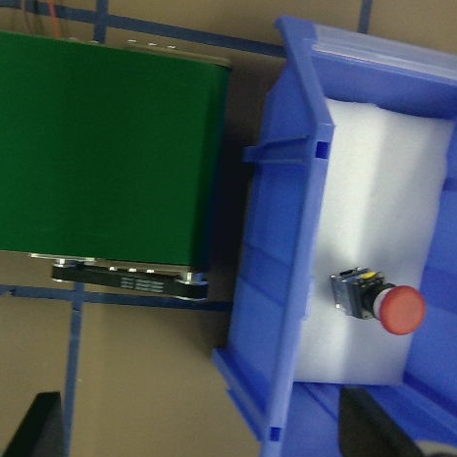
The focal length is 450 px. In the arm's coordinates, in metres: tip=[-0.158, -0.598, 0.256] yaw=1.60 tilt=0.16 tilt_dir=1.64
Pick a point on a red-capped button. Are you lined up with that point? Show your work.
Red-capped button: at (402, 308)
Going straight down, the gripper lands at: (141, 290)
Gap right in the picture ~ 0.192 m
Gap up in the picture ~ -0.016 m
Picture right, in the arm's axes = (cos(yaw), sin(yaw)) = (cos(1.60), sin(1.60)) = (-0.029, 1.000)
Picture up, in the arm's axes = (-sin(yaw), cos(yaw)) = (-1.000, -0.029)
Move = gap right * picture right + gap up * picture up = 0.192 * (-0.029, 1.000) + (-0.016) * (-1.000, -0.029) = (0.010, 0.192) m
New position = tip + move = (-0.158, -0.598) + (0.010, 0.192) = (-0.148, -0.406) m
Length of the move = sqrt(0.010**2 + 0.192**2) = 0.192 m
Lined up (within 0.02 m)? 0.192 >= 0.02, so no
